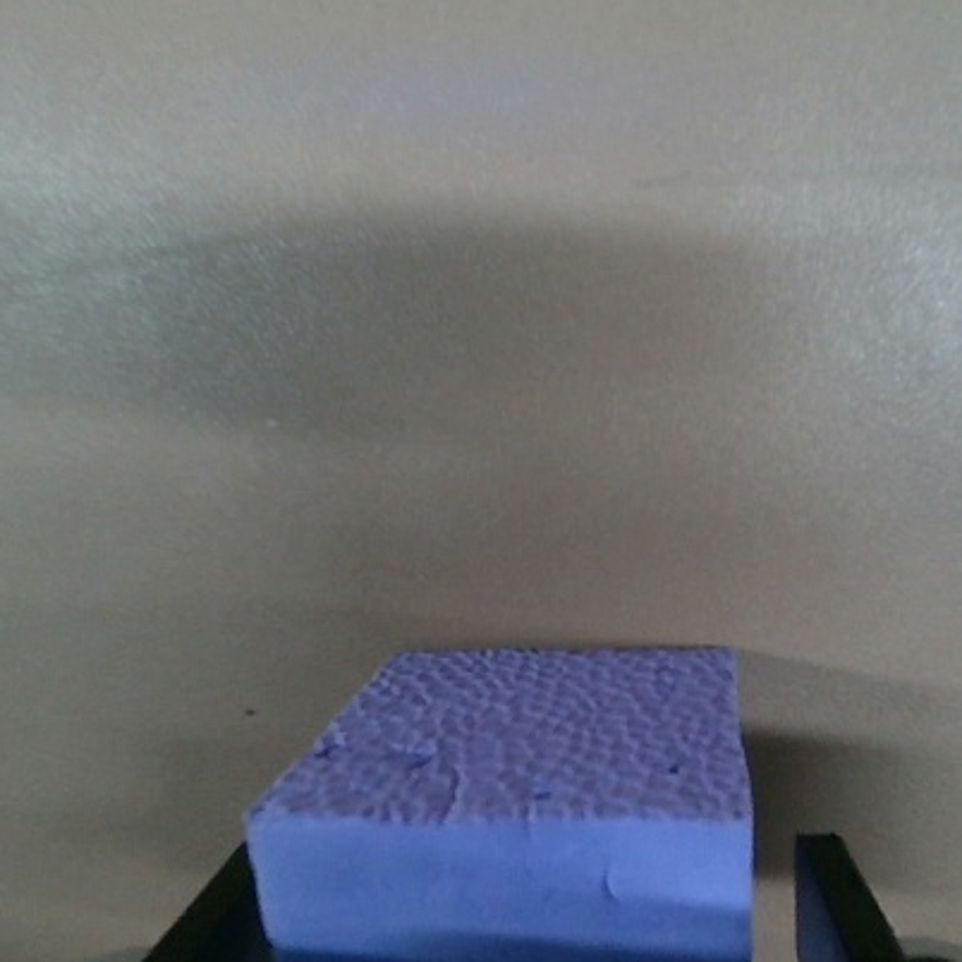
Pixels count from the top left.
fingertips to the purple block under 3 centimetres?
no
